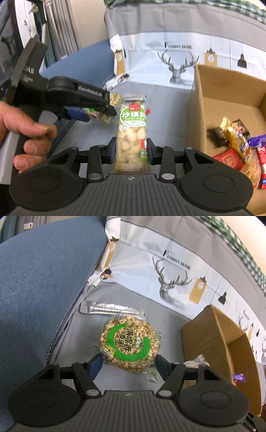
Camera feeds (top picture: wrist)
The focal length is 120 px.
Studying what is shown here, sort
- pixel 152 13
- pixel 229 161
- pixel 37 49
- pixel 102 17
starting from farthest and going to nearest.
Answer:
pixel 102 17, pixel 152 13, pixel 229 161, pixel 37 49

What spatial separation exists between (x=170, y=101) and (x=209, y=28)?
412 millimetres

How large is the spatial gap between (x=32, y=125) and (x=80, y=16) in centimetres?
98.2

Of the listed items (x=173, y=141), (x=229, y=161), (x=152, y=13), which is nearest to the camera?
(x=229, y=161)

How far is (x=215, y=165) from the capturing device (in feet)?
0.189

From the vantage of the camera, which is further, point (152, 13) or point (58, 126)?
point (152, 13)

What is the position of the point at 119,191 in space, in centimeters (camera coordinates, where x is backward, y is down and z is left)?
(-4.7, 3.6, 0.6)

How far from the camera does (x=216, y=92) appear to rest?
1.022ft

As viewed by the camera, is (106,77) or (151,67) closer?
(106,77)

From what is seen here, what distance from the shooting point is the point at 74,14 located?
667 millimetres

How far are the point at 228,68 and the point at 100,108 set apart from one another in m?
0.563

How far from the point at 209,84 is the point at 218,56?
25.4cm

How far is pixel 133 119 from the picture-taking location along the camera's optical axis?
0.448ft

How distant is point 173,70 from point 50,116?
0.516 m

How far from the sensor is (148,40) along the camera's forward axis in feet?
1.683

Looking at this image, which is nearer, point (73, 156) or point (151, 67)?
point (73, 156)

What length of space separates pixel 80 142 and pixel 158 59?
478mm

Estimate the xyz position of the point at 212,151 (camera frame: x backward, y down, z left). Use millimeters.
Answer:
(-221, 89, -177)

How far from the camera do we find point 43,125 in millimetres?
122

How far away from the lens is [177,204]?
37mm

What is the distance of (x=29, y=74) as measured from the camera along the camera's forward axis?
102 millimetres

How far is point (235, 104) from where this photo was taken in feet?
0.965

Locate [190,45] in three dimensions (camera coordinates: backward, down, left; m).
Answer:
(-0.450, -0.296, -0.258)
